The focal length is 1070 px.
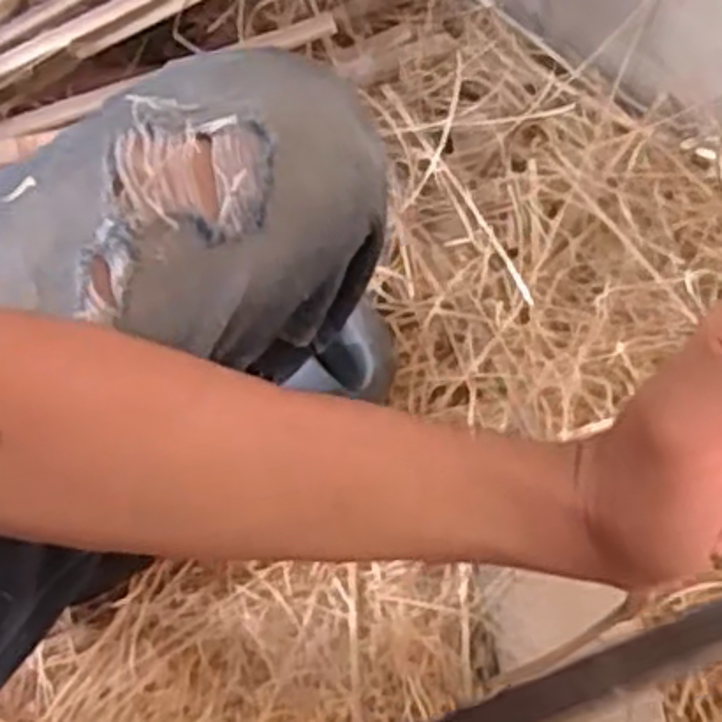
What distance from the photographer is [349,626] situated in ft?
2.661

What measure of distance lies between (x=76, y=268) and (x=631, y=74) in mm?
620

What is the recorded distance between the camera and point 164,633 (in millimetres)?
814

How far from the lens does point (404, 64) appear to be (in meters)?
0.944

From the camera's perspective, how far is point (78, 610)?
2.761 ft

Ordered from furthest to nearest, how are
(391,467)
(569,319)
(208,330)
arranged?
(569,319), (208,330), (391,467)

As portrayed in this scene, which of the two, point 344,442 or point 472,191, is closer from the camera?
point 344,442

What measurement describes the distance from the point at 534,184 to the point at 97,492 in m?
0.603

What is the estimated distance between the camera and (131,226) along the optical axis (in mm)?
412

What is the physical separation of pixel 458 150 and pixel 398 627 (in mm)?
399

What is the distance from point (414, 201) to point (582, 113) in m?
0.167

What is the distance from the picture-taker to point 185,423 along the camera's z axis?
1.199 ft

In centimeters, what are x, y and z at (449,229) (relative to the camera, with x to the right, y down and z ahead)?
(7.2, -10.5, 86.8)

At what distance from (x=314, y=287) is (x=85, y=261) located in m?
0.095

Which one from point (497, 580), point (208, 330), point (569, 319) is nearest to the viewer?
point (208, 330)

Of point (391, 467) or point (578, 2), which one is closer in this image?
point (391, 467)

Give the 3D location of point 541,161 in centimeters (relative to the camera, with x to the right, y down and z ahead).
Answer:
(15.0, -16.6, 89.8)

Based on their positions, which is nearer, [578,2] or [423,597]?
[423,597]

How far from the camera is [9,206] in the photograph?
43.8 centimetres

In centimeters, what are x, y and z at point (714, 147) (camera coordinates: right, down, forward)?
(28.9, -17.4, 88.3)

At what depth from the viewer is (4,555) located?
488mm

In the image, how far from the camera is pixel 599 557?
346mm

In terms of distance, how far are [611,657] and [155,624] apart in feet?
1.591
